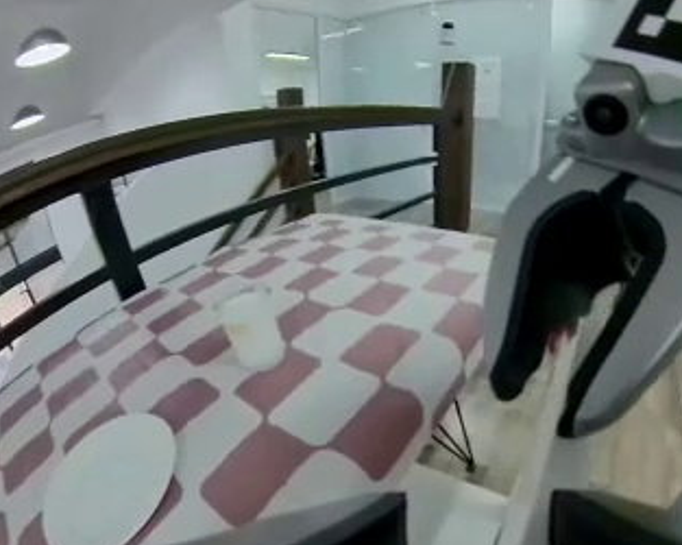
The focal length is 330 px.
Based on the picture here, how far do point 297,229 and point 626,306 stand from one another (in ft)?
2.551

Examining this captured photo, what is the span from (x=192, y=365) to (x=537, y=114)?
3.547 meters

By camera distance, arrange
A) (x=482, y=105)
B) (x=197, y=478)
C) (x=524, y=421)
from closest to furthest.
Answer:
(x=197, y=478) < (x=524, y=421) < (x=482, y=105)

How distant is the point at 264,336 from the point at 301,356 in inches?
1.79

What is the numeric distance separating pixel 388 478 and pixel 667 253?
9.93 inches

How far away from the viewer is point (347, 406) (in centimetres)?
28.4

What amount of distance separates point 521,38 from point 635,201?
3.706m

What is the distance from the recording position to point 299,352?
0.376 m

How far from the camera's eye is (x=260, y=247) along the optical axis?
29.42 inches

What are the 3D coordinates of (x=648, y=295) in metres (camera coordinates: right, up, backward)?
(0.096, -0.004, -0.074)

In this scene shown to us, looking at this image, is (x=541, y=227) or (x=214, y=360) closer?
(x=541, y=227)

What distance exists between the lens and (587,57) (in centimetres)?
9.5

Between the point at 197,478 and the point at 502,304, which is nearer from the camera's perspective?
the point at 502,304

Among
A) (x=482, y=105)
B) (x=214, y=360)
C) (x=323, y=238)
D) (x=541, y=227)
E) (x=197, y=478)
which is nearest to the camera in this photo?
(x=541, y=227)

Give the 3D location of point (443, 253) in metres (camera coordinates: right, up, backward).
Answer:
(0.173, 0.036, -0.557)

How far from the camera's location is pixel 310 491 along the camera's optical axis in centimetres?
21.6

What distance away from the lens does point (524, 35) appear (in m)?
2.578

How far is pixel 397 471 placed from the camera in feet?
0.796

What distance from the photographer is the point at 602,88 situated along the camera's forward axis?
0.281ft

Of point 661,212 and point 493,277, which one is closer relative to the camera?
point 661,212

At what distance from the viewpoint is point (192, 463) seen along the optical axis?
26.3 cm

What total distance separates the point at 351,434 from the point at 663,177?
0.269 m

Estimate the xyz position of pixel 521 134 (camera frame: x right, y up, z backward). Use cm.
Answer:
(170.1, 149.1, -292.4)
